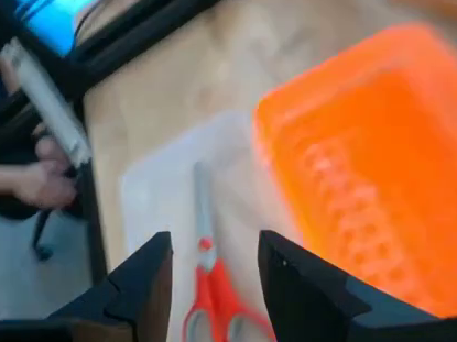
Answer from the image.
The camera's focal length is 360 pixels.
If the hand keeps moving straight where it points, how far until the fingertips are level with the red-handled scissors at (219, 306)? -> Along the tool axis, the red-handled scissors at (219, 306) sits beyond the tool tip by 130 millimeters.
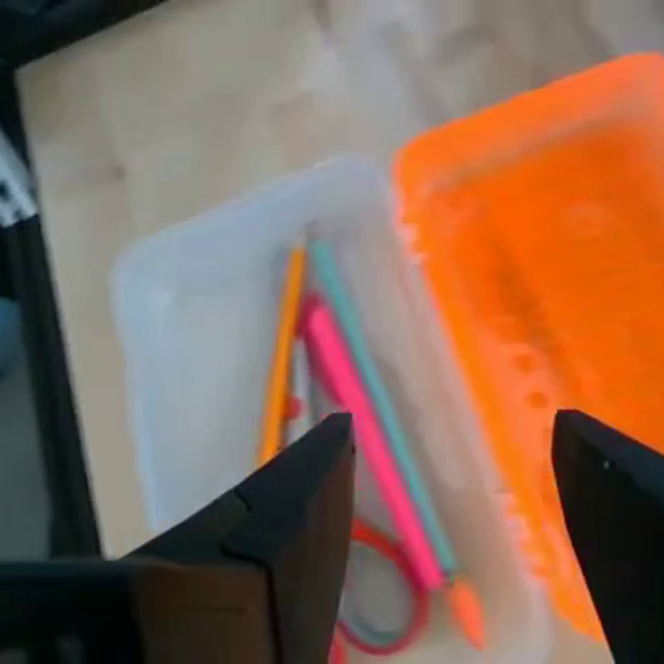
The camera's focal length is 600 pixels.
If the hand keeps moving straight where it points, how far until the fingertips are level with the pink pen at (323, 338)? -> Along the tool axis, the pink pen at (323, 338) sits beyond the tool tip by 160 millimeters.
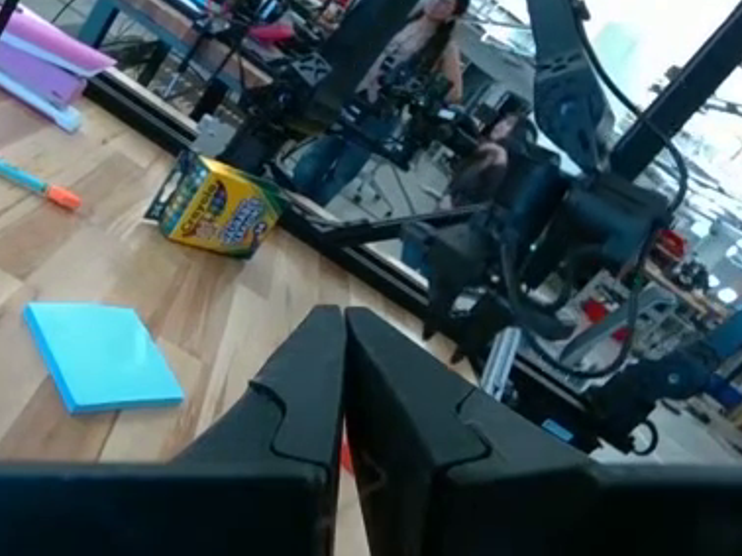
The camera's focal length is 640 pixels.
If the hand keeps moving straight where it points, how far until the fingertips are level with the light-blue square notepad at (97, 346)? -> Along the tool axis, the light-blue square notepad at (97, 346) sits beyond the tool tip by 228 millimeters.
